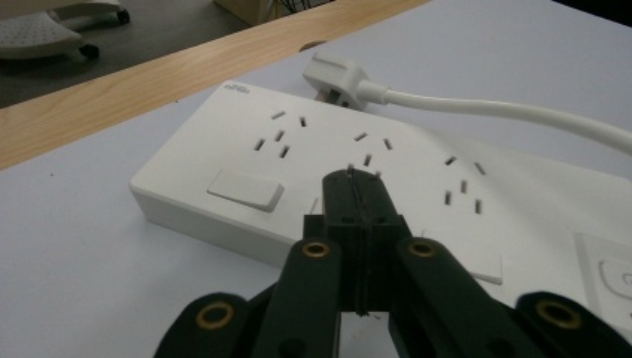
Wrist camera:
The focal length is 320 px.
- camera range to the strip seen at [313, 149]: 15 centimeters
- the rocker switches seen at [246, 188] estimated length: 3 centimeters
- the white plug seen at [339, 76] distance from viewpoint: 18 centimeters
